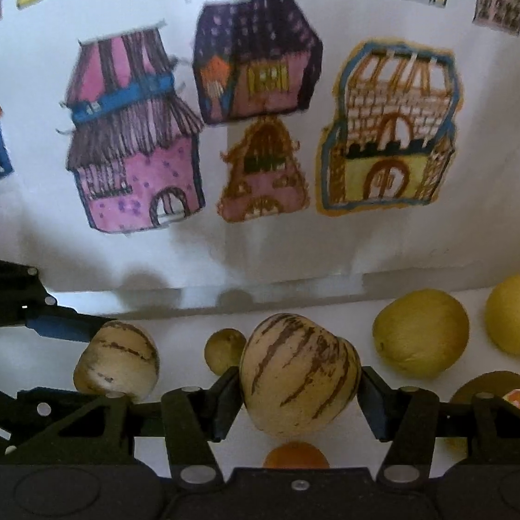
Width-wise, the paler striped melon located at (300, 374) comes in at 0.04m.
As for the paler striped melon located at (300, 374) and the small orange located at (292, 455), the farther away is the small orange.
